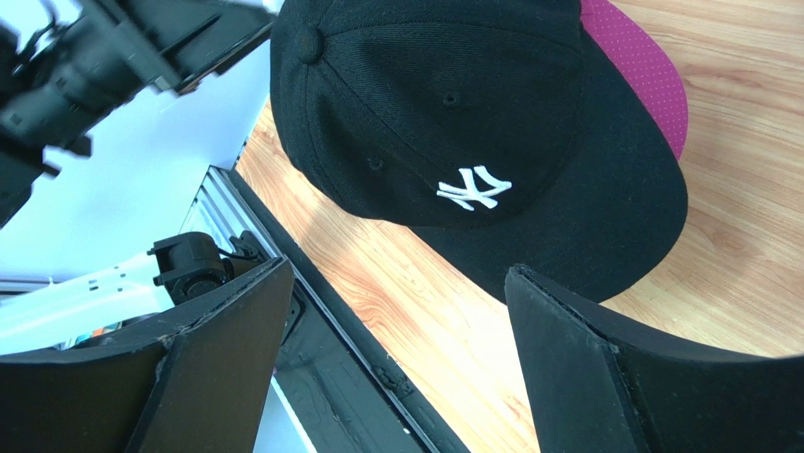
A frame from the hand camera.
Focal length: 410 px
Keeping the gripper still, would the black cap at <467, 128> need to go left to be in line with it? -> Yes
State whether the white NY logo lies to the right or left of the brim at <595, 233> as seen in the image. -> Left
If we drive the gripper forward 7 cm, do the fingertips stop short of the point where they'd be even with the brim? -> No
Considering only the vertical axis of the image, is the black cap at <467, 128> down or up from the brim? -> Up
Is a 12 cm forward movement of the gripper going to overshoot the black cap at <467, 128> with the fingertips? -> Yes
